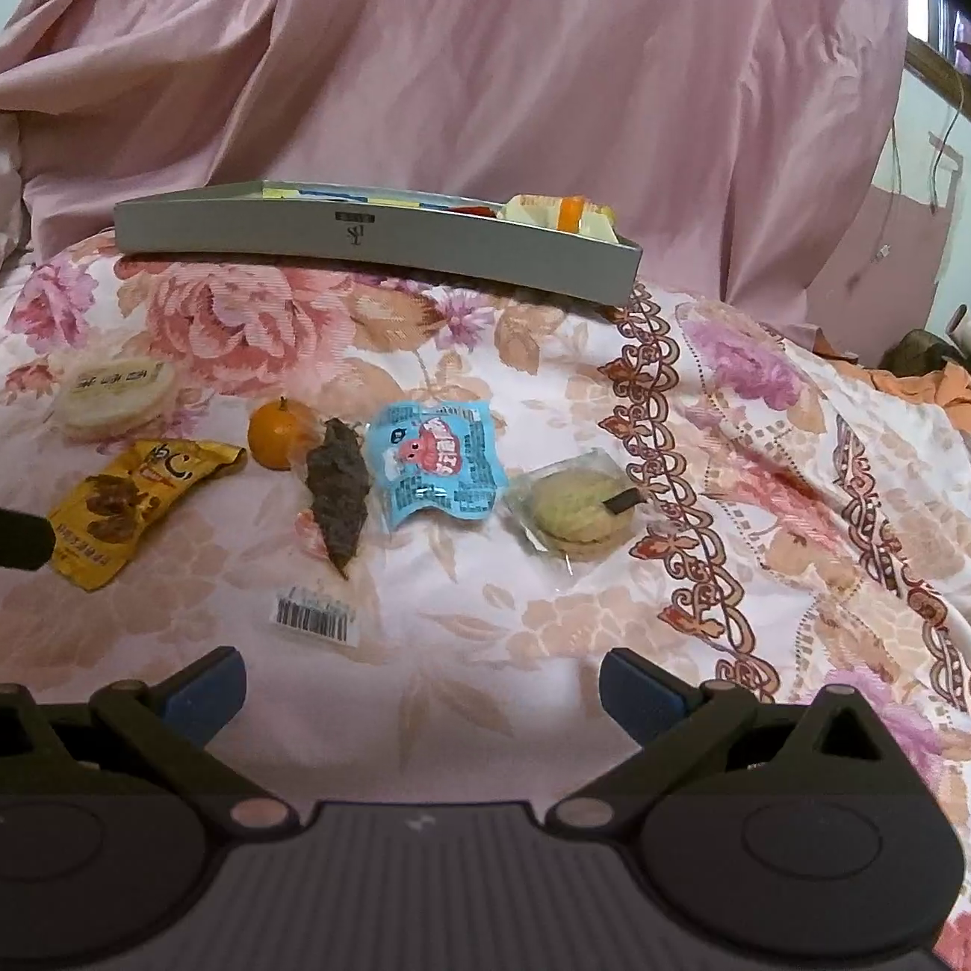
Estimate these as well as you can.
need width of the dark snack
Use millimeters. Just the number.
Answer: 25
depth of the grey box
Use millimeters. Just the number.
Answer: 283
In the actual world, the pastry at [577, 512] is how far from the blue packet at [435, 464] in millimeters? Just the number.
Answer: 67
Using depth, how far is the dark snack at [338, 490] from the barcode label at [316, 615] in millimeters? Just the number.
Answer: 55
